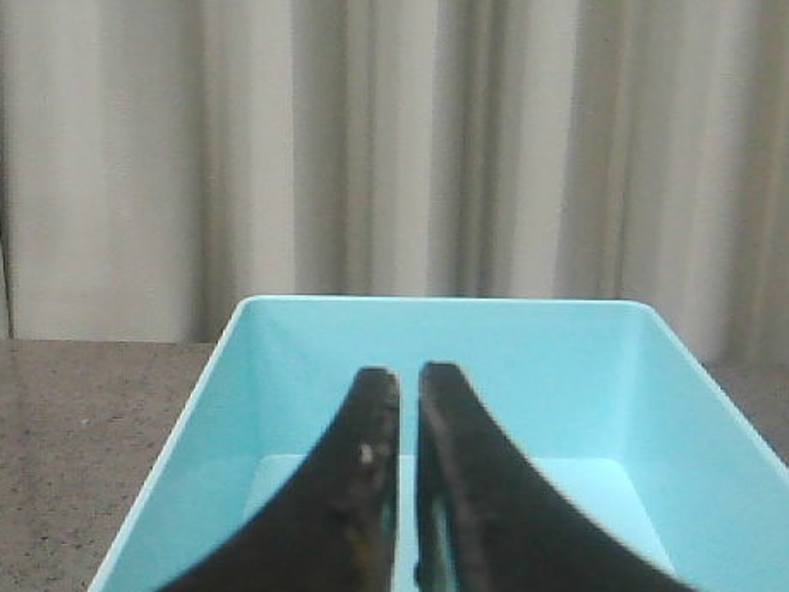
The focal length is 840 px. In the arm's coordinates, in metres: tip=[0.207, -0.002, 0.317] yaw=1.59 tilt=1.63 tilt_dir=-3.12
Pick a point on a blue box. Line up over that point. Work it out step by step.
Blue box: pixel (597, 390)
Going straight down, the gripper lands: below the image
Gap right in the image: about 0.136 m
Gap up in the image: about 0.348 m
Image right, in the arm's axes = (cos(yaw), sin(yaw)) = (cos(1.59), sin(1.59)) = (-0.019, 1.000)
Image up, in the arm's axes = (-sin(yaw), cos(yaw)) = (-1.000, -0.019)
Move = gap right * image right + gap up * image up = 0.136 * (-0.019, 1.000) + 0.348 * (-1.000, -0.019) = (-0.351, 0.129) m
Target = tip + move = (0.207, -0.002) + (-0.351, 0.129) = (-0.144, 0.127) m
Distance to move = sqrt((-0.351)^2 + 0.129^2) = 0.374 m
Lined up before the move (within 0.02 m)? 0.374 >= 0.02, so no
